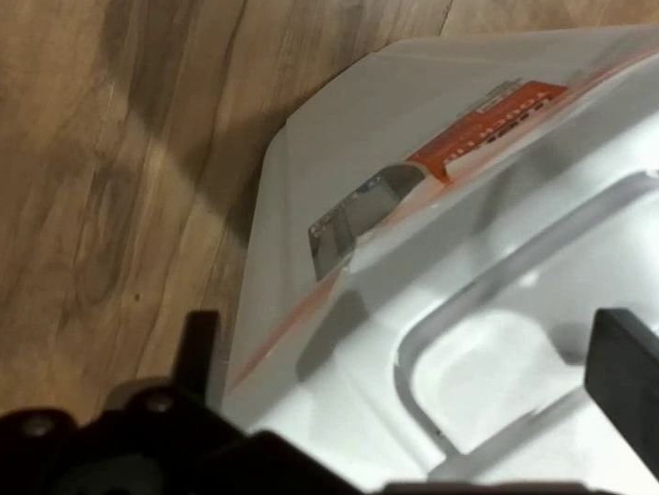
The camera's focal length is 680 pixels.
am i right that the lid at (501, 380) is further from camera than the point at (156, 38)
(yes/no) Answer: no
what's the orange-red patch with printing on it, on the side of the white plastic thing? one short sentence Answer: It's a printed product label.
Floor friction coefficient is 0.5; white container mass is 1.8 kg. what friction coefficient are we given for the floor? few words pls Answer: 0.5 for the floor
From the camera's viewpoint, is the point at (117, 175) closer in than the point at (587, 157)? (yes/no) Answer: no
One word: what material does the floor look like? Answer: Wood
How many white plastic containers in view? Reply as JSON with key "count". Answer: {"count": 1}
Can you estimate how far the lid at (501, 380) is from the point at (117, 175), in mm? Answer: 618 mm
